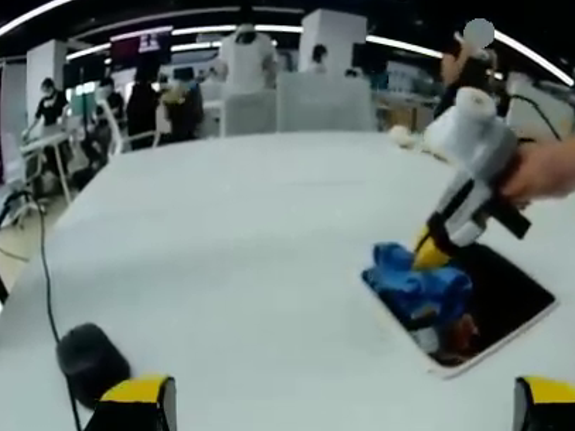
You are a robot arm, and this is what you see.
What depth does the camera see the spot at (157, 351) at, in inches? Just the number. 9.4
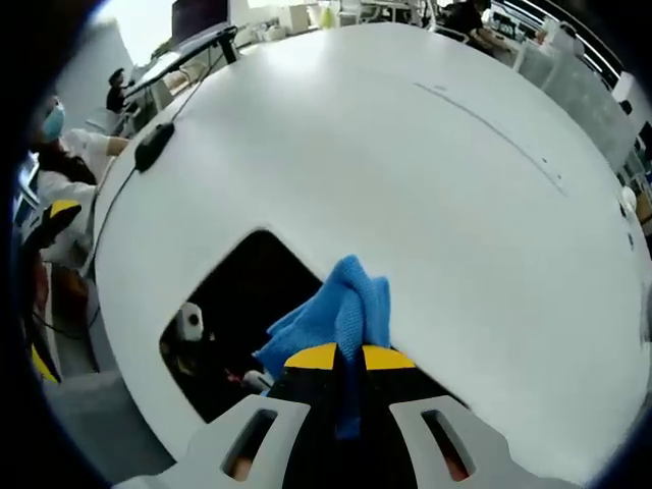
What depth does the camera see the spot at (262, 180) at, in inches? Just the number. 7.3
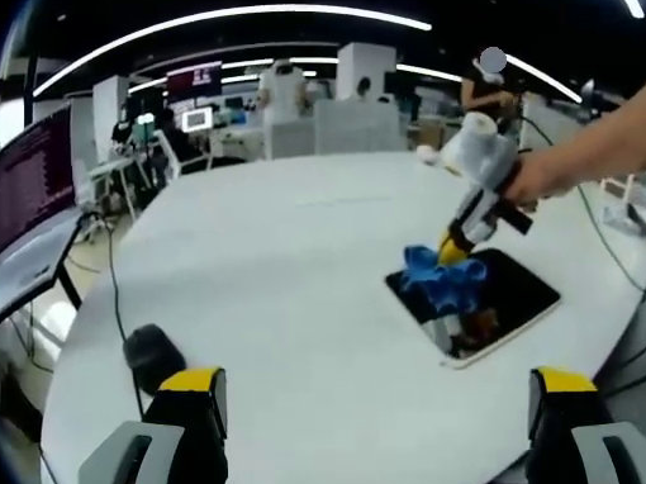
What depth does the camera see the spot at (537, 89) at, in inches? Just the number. 133.4
